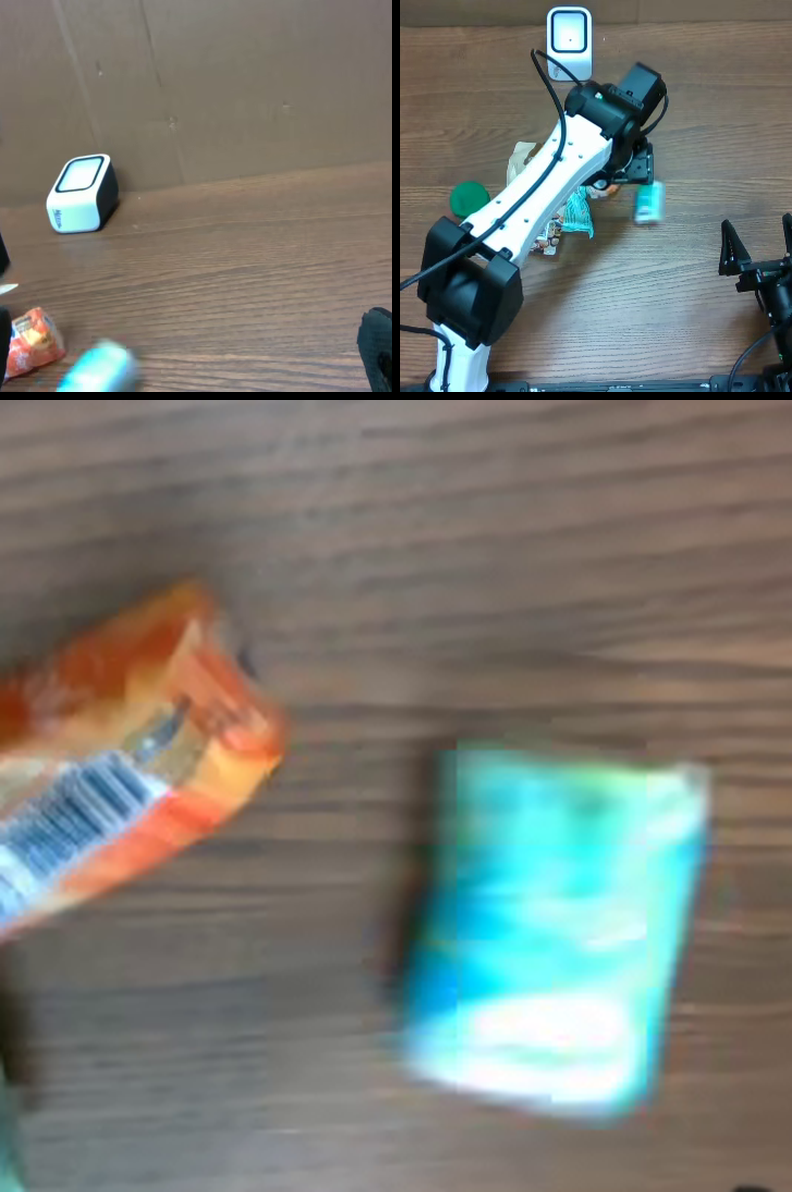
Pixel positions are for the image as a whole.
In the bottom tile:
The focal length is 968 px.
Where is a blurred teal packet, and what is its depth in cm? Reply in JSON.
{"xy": [556, 926], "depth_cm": 21.1}
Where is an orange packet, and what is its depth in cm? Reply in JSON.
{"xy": [85, 769], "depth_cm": 16.6}
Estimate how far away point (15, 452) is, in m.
0.191
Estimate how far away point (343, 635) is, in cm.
20.9
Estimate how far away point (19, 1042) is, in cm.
23.2
